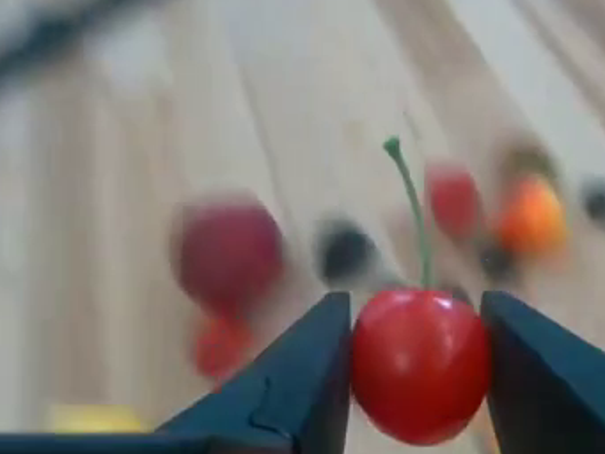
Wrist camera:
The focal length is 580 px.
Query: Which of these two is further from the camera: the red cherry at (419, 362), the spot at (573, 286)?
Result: spot at (573, 286)
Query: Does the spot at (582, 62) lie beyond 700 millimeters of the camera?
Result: No.
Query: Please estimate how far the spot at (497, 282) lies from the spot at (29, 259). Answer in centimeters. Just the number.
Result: 22.4
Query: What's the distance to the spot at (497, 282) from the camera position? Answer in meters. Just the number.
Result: 0.239
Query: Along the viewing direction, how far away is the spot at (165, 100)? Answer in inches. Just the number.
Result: 13.4
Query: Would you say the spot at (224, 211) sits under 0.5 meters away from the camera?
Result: Yes.
